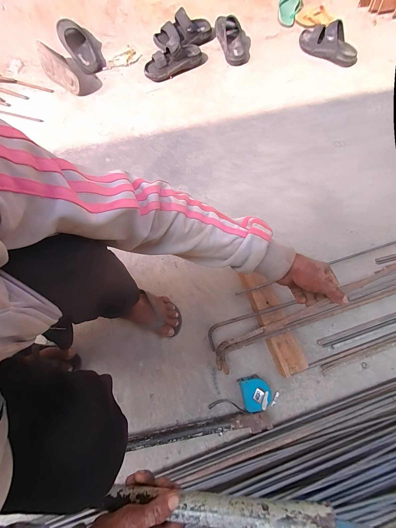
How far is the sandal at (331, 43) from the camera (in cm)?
97.0
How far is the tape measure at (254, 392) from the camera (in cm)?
58.2
